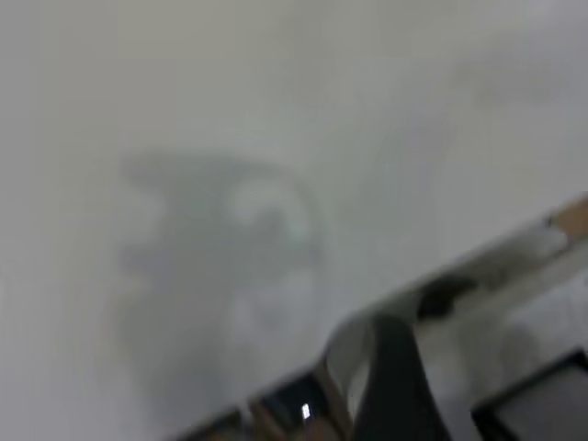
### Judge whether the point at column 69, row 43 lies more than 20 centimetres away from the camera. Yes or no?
yes

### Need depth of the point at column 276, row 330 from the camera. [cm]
52.3 centimetres

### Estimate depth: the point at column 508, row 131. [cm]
53.8 centimetres

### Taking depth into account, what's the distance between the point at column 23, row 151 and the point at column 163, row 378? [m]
0.231 metres

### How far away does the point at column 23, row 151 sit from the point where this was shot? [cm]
47.6 centimetres

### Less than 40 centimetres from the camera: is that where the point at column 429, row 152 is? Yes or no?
no

